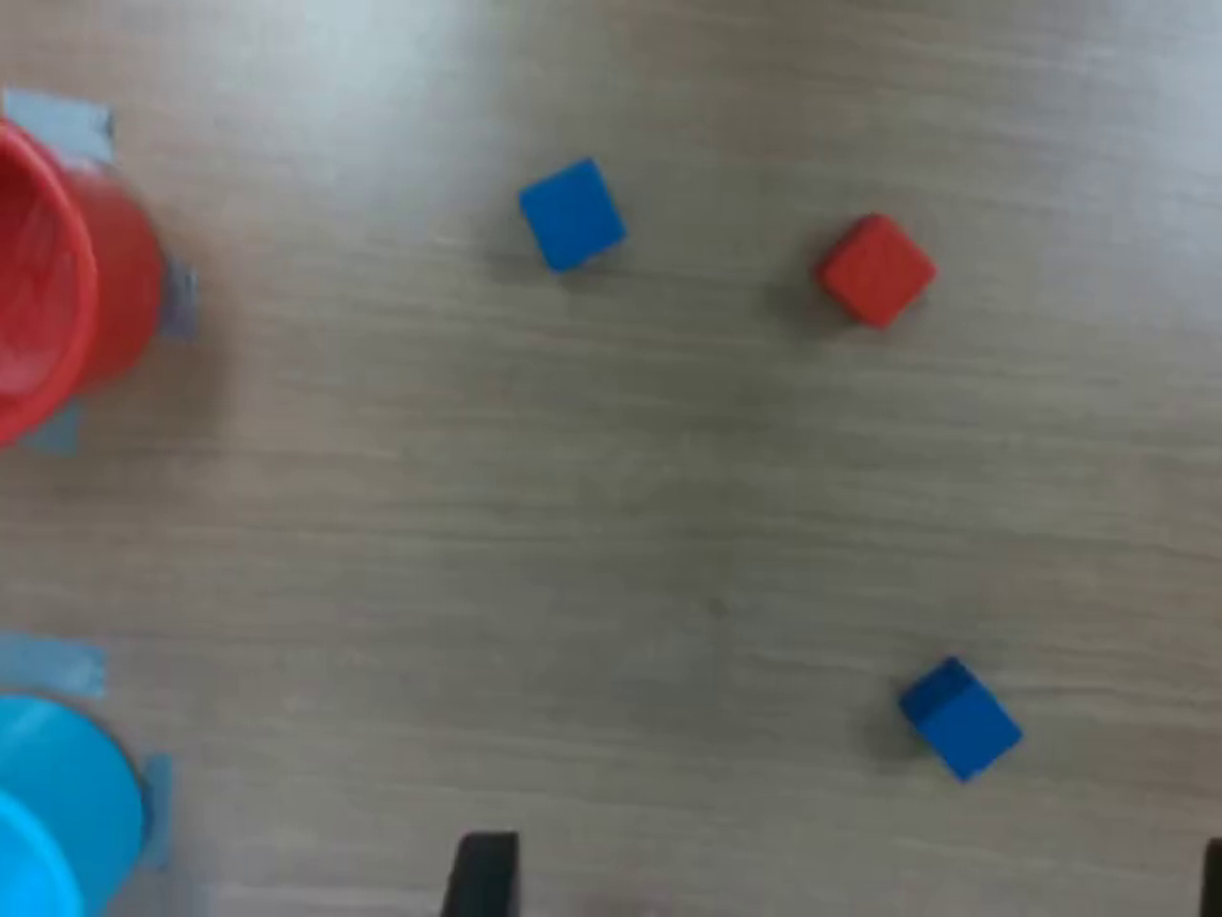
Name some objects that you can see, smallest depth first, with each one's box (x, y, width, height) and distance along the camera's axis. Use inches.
red cup: [0, 120, 166, 325]; 11.6 in
blue cup: [0, 695, 145, 222]; 13.6 in
blue cube: [519, 159, 107, 114]; 13.7 in
red cube: [815, 214, 123, 115]; 13.9 in
blue tape: [2, 90, 113, 74]; 14.3 in
blue tape: [160, 256, 39, 84]; 14.7 in
blue tape: [21, 401, 61, 56]; 15.0 in
blue cube: [899, 657, 123, 124]; 15.0 in
blue tape: [0, 632, 107, 67]; 15.5 in
blue tape: [143, 753, 31, 116]; 15.8 in

